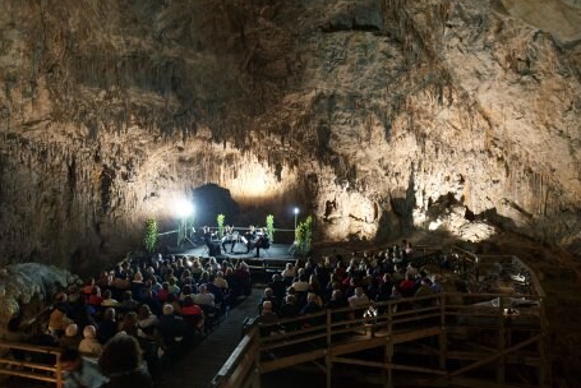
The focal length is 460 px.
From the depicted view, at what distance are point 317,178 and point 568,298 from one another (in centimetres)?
1123

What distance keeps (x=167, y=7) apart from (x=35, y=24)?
11.4ft

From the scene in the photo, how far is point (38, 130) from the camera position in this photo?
14.9 metres

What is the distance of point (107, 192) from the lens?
59.4ft

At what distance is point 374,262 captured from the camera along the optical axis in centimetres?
1194

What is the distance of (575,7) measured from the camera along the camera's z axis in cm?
824

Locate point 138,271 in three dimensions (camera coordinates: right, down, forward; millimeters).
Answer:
(-3289, 1670, 10001)

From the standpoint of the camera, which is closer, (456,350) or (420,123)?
(456,350)

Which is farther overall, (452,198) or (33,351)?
(452,198)

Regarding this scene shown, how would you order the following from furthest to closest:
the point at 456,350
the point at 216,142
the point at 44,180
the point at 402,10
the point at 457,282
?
1. the point at 216,142
2. the point at 44,180
3. the point at 402,10
4. the point at 457,282
5. the point at 456,350

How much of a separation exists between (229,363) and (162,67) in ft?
39.1

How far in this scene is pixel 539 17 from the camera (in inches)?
358

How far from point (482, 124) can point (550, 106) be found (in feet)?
11.3

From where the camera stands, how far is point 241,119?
718 inches

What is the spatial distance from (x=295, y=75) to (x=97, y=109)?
6.78 m

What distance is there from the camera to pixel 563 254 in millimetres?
14311

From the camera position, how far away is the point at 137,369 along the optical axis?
2716 millimetres

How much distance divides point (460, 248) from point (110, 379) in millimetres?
13564

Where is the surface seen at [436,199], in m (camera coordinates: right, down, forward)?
(5.53, 0.21, 17.68)

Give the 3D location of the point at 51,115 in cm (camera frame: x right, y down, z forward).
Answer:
(-755, -249, 1456)

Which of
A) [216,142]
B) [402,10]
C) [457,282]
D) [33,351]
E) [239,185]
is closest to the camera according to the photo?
[33,351]

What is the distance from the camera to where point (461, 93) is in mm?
14542
